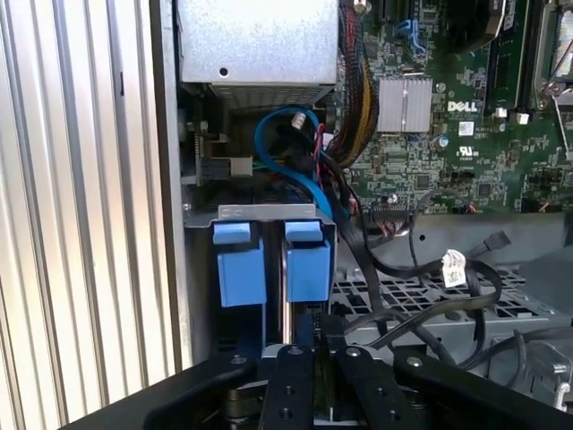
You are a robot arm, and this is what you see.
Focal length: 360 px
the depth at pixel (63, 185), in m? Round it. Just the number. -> 0.30
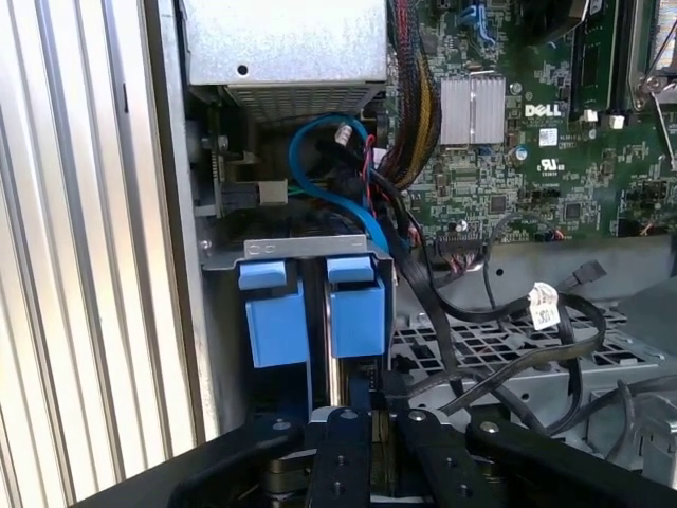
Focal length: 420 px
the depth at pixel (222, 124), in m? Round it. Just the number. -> 0.16
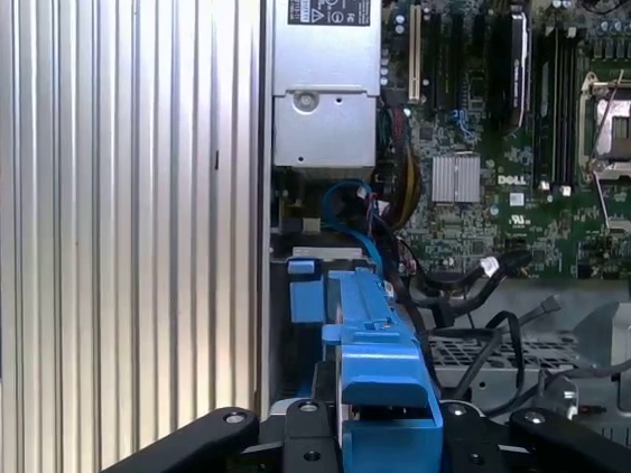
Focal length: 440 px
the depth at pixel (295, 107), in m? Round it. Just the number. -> 0.27
